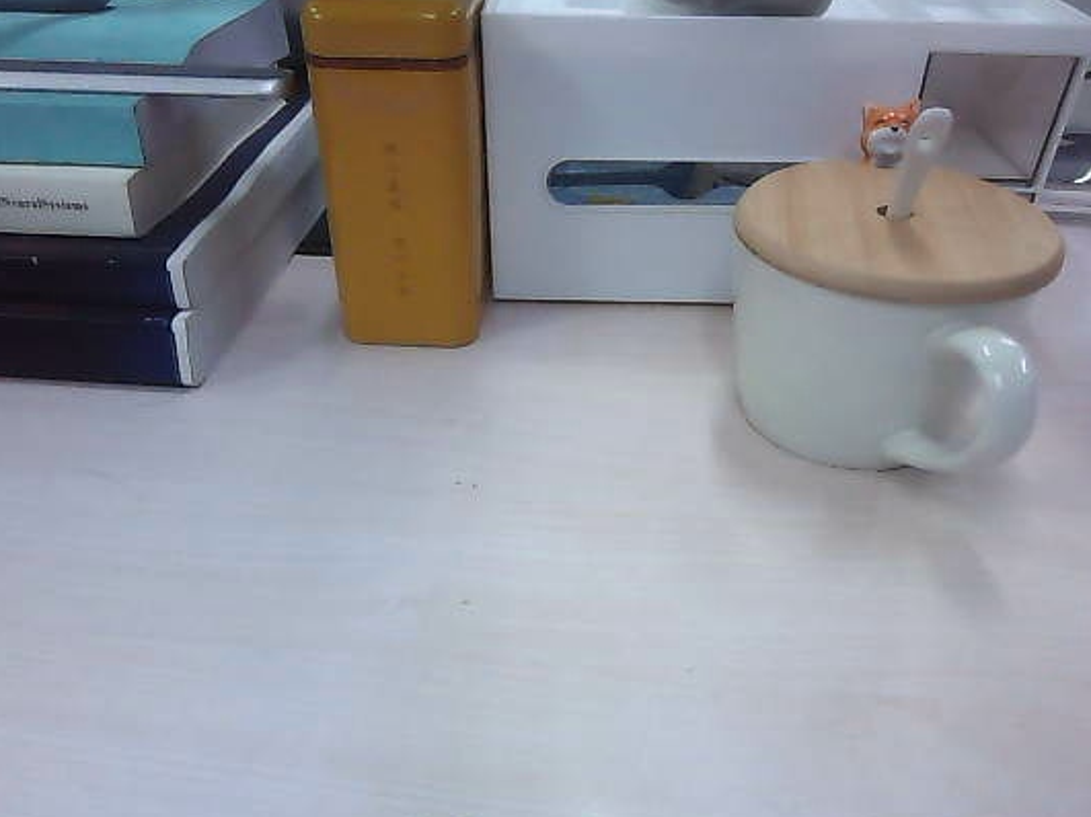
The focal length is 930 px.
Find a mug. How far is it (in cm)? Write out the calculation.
Position in the image: (833, 366)
Edges: (736, 348), (1034, 399)
Size in pixels = sqrt((1034 - 736)^2 + (399 - 348)^2) = 302 px
True size ≈ 10.1 cm
Distance = focal length * true size / size in pixels = 930 * 10.1 / 302 = 31.1 cm
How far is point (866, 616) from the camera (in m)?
0.278
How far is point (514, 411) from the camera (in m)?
0.365
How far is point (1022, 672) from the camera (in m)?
0.262
